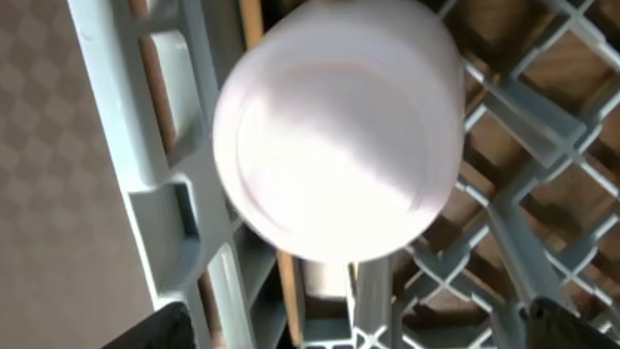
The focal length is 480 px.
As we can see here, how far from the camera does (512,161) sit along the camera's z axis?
20.6 cm

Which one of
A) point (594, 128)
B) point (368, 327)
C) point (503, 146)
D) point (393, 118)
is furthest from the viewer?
point (503, 146)

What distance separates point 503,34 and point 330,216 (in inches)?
5.01

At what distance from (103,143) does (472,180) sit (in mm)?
171

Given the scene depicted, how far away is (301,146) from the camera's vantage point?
10.5cm

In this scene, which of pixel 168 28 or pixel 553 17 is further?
pixel 553 17

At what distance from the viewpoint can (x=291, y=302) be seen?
219 millimetres

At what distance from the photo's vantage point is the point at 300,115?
102mm

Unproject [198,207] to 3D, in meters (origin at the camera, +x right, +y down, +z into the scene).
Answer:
(-0.033, 0.010, 0.148)

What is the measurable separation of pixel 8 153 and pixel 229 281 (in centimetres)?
14.4

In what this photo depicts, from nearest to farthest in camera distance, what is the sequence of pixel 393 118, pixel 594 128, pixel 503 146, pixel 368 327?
pixel 393 118 → pixel 368 327 → pixel 594 128 → pixel 503 146

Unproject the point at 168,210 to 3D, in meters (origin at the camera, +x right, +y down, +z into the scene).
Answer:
(-0.040, 0.010, 0.141)

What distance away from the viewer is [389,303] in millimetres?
147

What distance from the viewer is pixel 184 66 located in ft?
0.486

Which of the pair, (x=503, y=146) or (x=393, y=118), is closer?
(x=393, y=118)

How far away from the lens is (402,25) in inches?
4.11

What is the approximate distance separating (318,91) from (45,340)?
0.257 meters

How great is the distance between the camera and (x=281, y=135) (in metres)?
0.105

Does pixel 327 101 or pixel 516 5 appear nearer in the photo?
pixel 327 101

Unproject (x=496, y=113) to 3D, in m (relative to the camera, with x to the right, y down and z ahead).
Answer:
(0.066, -0.021, 0.164)

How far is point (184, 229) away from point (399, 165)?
0.076 meters

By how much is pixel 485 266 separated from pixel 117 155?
17.3cm

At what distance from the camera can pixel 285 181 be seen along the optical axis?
0.109 meters
